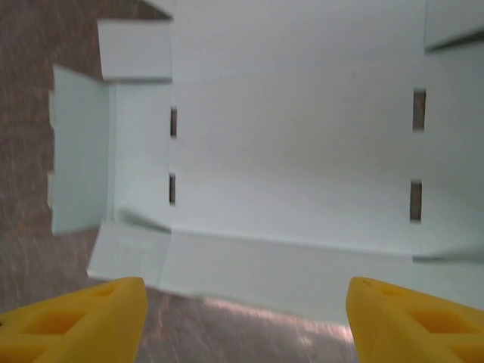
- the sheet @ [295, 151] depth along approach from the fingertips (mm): 92
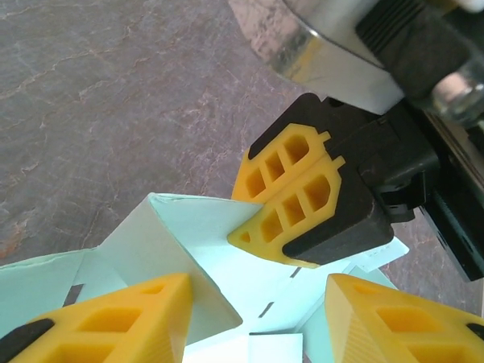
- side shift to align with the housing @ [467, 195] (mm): right by 64
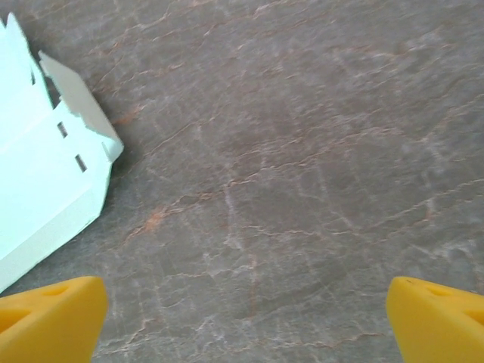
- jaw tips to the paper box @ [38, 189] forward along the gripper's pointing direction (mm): 165
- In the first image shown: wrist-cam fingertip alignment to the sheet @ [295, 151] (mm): right by 29 and up by 12
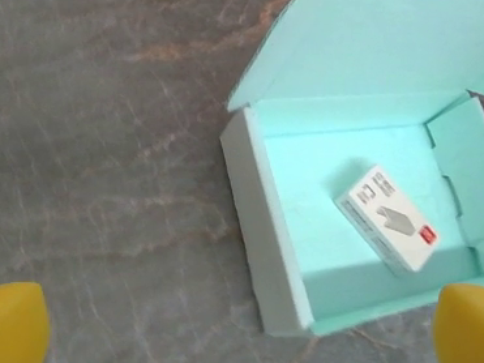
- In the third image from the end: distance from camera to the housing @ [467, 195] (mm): 96
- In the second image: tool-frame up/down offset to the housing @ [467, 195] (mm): up by 23
